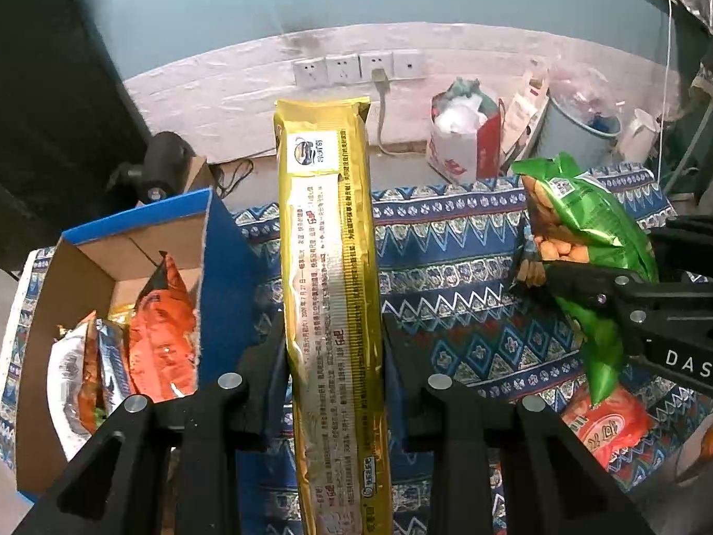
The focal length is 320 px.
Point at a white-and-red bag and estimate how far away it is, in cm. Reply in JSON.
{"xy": [464, 148], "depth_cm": 66.2}
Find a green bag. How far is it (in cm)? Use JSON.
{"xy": [589, 221], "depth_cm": 10.9}
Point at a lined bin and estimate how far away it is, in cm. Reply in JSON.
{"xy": [578, 133], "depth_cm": 58.1}
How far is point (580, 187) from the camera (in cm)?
11.8
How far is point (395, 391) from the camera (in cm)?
7.9
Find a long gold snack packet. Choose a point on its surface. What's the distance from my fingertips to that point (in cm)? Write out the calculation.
Where the fingertips would meet: at (331, 321), depth ~ 13.1 cm
Long gold snack packet: at (329, 252), depth ~ 10.5 cm
Forward = object depth - fingertip depth = 10.5 - 13.1 = -2.6 cm
Right of the fingertips ~ -0.1 cm
Down from the fingertips ~ -3.0 cm
Straight-line distance = sqrt(forward**2 + right**2 + down**2) = sqrt((-2.6)**2 + (-0.1)**2 + (-3.0)**2) = 4.0 cm
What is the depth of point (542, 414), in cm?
5.7
